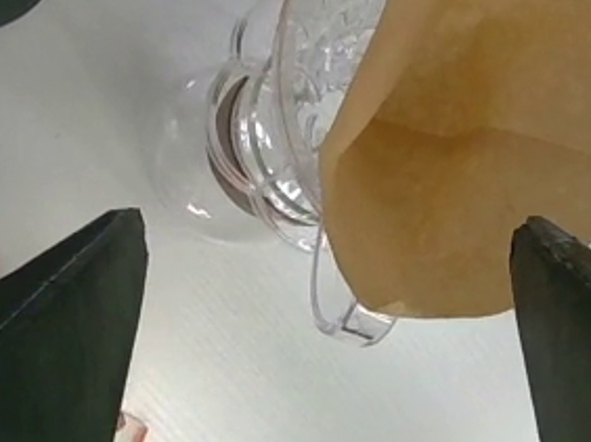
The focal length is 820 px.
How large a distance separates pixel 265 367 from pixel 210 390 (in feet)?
0.095

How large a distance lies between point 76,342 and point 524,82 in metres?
0.134

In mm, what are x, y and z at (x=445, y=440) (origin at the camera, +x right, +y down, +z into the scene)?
(80, 117, 450)

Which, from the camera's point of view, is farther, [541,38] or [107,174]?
[107,174]

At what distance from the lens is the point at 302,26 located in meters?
0.197

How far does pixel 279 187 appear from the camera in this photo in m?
0.254

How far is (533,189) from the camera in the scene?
0.195 m

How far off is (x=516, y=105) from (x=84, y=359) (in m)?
0.129

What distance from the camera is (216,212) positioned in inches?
15.86

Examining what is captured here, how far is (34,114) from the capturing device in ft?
1.229

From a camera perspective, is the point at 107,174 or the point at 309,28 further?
the point at 107,174

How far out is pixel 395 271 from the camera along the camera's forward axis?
0.183 m

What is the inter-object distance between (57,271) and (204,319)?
0.955ft

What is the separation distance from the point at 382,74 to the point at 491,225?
1.78 inches

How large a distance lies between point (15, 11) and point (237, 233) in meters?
0.147

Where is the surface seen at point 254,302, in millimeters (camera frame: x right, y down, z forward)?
(-20, 39, 412)

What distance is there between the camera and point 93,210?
384mm

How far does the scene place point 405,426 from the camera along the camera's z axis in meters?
0.441

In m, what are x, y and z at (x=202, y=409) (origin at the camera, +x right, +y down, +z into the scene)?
(-0.044, 0.089, 0.403)

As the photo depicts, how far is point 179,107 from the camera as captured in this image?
0.398 meters

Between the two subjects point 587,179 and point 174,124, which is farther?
point 174,124
